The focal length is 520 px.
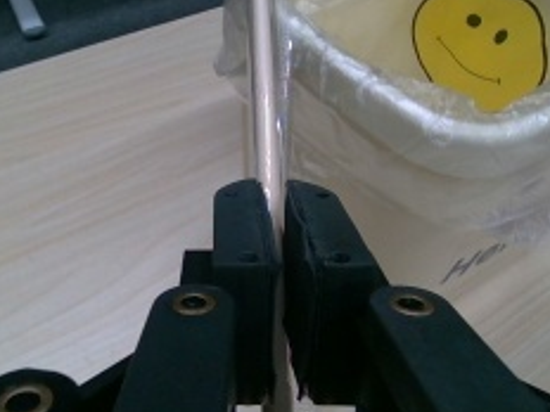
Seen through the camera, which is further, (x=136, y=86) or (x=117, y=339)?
(x=136, y=86)

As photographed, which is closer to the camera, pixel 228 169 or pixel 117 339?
pixel 117 339

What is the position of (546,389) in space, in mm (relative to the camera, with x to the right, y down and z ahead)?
(135, 92, 272)

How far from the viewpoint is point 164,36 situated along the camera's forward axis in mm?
468

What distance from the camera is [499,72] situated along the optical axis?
0.30 metres

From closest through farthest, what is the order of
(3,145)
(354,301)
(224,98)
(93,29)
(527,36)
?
(354,301)
(527,36)
(3,145)
(224,98)
(93,29)

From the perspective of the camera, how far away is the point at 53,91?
1.326 feet

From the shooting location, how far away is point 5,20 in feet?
5.41

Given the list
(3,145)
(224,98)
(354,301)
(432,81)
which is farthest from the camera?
(224,98)

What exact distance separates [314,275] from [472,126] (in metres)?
0.11

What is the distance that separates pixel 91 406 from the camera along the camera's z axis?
6.4cm

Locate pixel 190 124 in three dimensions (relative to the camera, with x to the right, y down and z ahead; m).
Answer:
(-0.065, -0.062, 0.387)

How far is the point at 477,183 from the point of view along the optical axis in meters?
0.18

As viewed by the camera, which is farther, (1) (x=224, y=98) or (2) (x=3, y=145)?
(1) (x=224, y=98)

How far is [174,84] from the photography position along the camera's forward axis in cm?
41.9

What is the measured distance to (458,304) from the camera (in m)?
0.30

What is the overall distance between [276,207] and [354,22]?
0.23m

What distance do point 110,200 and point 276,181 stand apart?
0.791 feet

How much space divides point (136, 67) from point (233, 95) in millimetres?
93

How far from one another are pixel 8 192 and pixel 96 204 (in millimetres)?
62

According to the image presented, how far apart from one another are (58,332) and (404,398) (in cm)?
24.7

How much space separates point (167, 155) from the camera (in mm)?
363

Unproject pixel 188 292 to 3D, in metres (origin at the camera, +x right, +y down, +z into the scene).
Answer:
(-0.013, 0.013, 0.075)
